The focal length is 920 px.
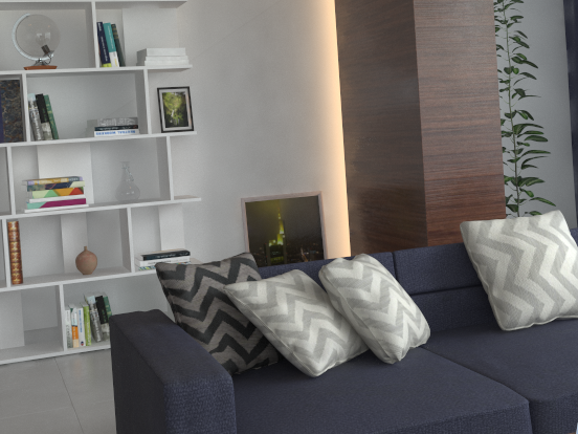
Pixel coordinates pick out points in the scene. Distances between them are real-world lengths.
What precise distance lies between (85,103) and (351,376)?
9.31ft

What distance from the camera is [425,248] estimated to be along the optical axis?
3483 millimetres

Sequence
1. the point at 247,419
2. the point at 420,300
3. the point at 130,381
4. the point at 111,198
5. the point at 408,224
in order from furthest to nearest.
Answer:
the point at 111,198 → the point at 408,224 → the point at 420,300 → the point at 130,381 → the point at 247,419

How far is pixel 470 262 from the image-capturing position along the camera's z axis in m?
3.53

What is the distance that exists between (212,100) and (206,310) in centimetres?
256

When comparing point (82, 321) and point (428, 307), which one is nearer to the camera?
point (428, 307)

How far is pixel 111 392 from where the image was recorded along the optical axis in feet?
13.6

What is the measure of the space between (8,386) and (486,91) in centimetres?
266

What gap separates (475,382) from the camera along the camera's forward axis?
2.76 m

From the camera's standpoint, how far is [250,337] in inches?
120

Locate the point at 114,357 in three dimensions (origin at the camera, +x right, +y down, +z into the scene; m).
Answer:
(-0.57, 0.46, 3.16)

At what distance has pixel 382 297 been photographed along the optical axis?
3.06m

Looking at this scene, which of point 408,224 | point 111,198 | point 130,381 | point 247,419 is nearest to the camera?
point 247,419

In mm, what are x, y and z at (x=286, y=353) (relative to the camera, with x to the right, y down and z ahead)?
(-5, 418, 2898)

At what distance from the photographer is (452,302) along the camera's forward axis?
11.4ft

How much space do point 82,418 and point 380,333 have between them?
143 centimetres

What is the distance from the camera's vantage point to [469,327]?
136 inches

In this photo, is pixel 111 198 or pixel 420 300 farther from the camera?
pixel 111 198

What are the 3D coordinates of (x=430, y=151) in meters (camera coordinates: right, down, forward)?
(0.70, -0.32, 4.51)

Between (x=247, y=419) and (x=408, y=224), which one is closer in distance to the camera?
(x=247, y=419)

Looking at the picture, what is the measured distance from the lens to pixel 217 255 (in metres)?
5.41

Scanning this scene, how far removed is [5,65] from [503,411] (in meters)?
3.47

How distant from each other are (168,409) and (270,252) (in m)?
3.19
